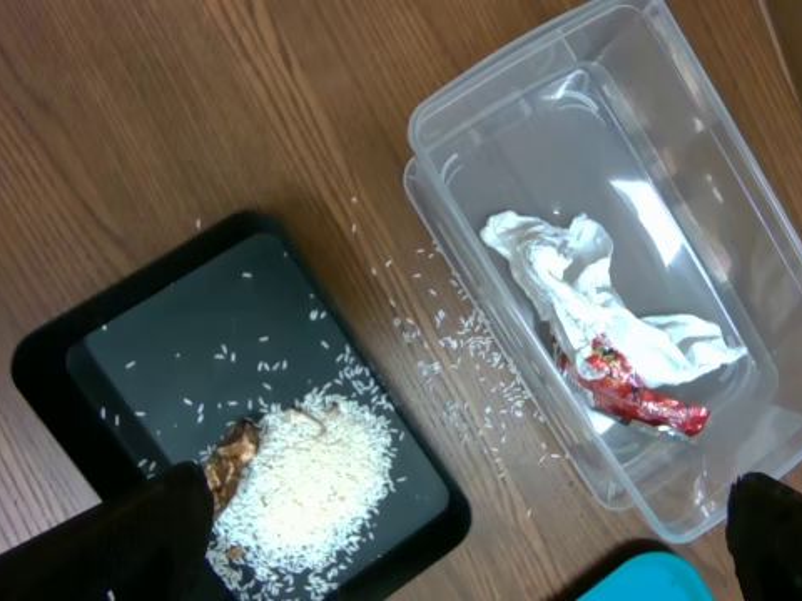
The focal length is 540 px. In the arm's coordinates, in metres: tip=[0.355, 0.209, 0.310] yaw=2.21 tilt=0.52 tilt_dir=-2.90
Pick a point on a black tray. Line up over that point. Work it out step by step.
Black tray: pixel (121, 359)
Spot straight below the gripper: (380, 354)
Error right in the image ≈ -0.176 m
Error up in the image ≈ -0.002 m
Image right, in the arm's axes = (cos(yaw), sin(yaw)) = (cos(2.21), sin(2.21)) = (-0.597, 0.803)
Image up, in the arm's axes = (-sin(yaw), cos(yaw)) = (-0.803, -0.597)
Move = error right × image right + error up × image up = -0.176 × (-0.597, 0.803) + (-0.002) × (-0.803, -0.597) = (0.107, -0.140) m
New position = tip + move = (0.355, 0.209) + (0.107, -0.140) = (0.462, 0.069) m
Length of the move = √(0.107² + (-0.140)²) = 0.176 m
Already lined up (within 0.02 m)? 0.176 ≥ 0.02, so no
